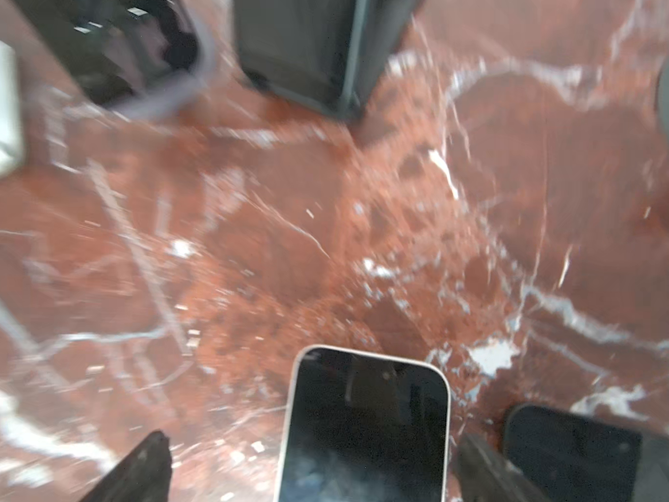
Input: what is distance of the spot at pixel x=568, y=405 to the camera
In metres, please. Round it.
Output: Its depth is about 0.16 m.
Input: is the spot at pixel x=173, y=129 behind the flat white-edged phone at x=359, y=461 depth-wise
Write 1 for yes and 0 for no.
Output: 1
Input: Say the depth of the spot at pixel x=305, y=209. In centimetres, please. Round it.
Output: The camera is 19 cm from the spot at pixel x=305, y=209.
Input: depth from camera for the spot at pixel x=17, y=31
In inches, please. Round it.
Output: The camera is 10 in from the spot at pixel x=17, y=31.
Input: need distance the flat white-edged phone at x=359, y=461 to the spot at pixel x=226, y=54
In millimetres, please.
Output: My estimate is 243 mm.
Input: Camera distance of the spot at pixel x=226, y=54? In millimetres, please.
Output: Roughly 224 mm from the viewpoint.
